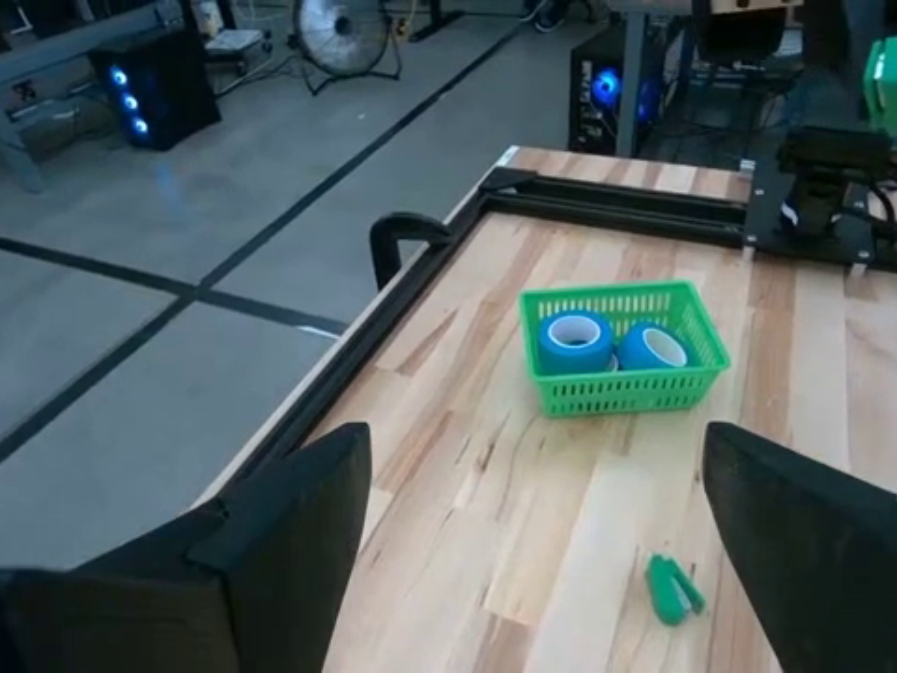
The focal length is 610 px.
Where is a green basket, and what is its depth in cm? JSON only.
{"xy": [662, 301], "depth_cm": 53.8}
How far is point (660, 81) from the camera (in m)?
2.282
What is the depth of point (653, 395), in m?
0.477
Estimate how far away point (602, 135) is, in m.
2.519
